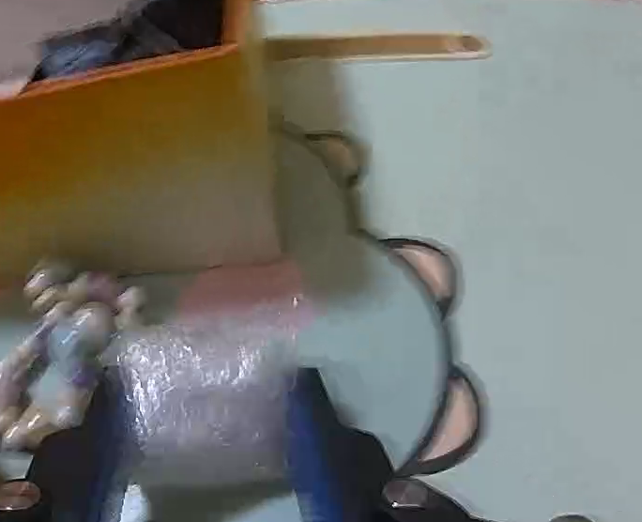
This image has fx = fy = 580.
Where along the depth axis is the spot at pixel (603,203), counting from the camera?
about 16.6 cm
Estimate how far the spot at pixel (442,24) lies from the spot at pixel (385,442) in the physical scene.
about 18.1 cm
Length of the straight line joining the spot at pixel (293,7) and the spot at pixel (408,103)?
about 9.0 cm
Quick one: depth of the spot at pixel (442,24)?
about 23.3 cm
